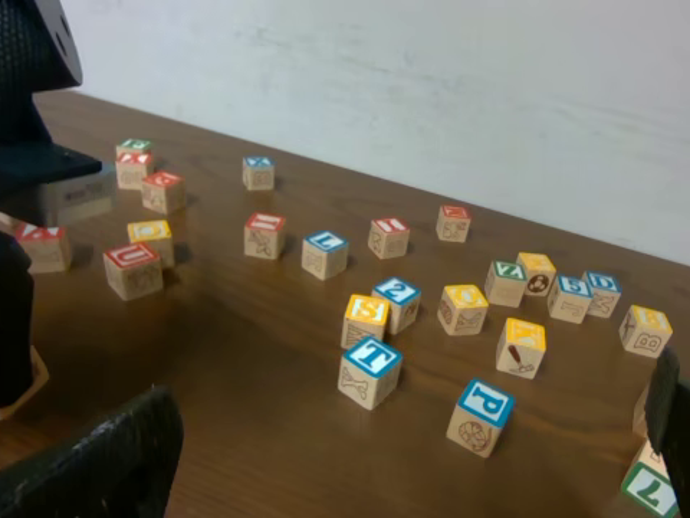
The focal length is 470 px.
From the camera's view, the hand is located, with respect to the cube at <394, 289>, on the right.
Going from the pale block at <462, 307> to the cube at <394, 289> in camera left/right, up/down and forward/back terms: 5 cm to the left, 1 cm up and 0 cm back.
